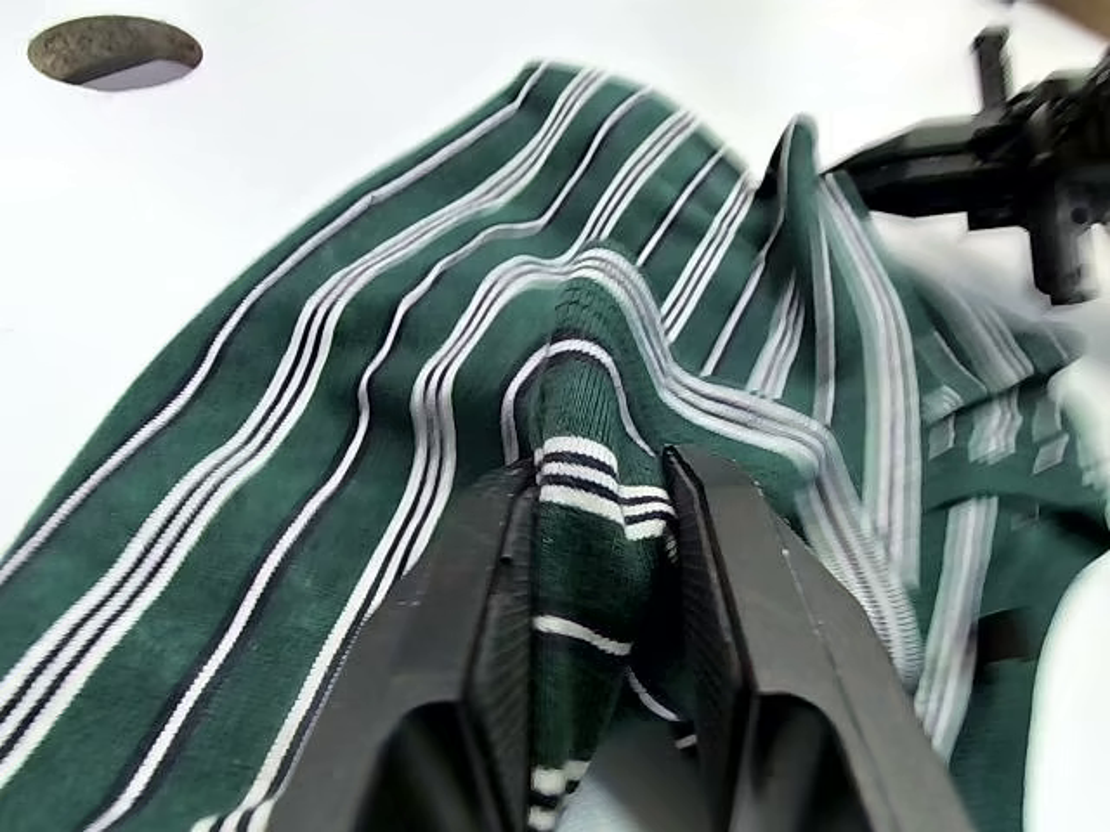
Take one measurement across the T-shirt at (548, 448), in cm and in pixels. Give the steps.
Real span ≈ 28.6 cm
Edges: (85, 448), (1076, 448)
Span in pixels = 1076 − 85 = 991 px
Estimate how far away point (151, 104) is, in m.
0.18
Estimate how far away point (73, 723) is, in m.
0.08
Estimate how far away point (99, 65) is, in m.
0.19
